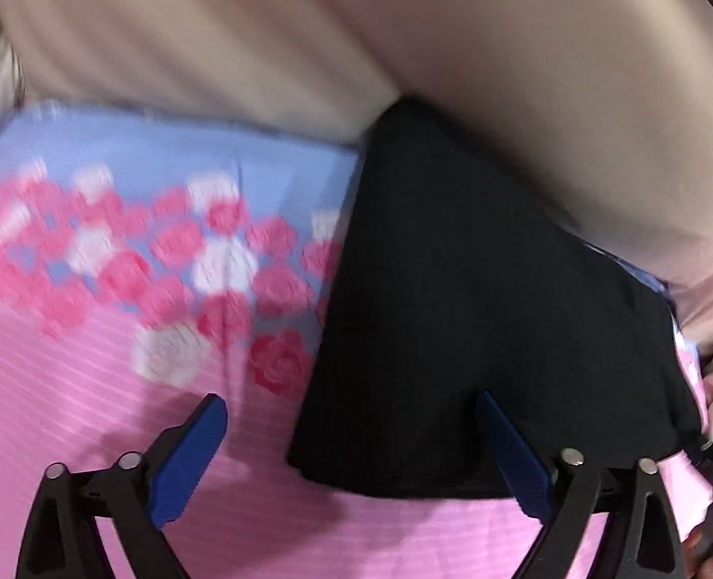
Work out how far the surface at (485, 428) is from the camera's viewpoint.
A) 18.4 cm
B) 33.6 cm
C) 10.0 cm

C

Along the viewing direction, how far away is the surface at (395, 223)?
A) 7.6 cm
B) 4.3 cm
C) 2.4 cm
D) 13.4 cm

D

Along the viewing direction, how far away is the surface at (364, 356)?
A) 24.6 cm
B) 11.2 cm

B

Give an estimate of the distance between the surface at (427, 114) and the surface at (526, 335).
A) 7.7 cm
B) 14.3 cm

B

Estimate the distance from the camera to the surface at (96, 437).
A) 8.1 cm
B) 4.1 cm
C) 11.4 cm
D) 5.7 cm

A

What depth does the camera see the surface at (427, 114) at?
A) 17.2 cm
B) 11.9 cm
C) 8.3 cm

A

